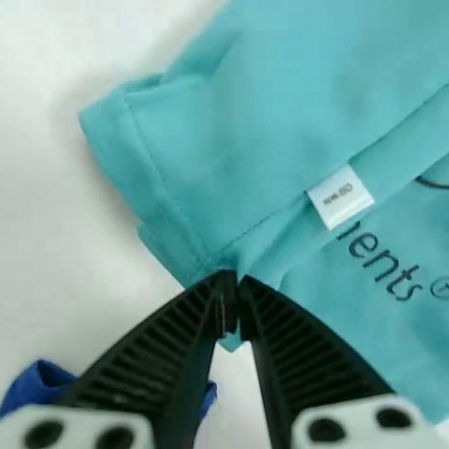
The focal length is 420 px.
Could you tell me the width of the small white tag seen at (338, 196)? -> approx. 0.019 m
please estimate depth for the small white tag seen at (338, 196) -> approx. 0.153 m
What's the distance between the blue cloth seen at (429, 91) and the small white tag seen at (338, 196)? -> approx. 0.048 m
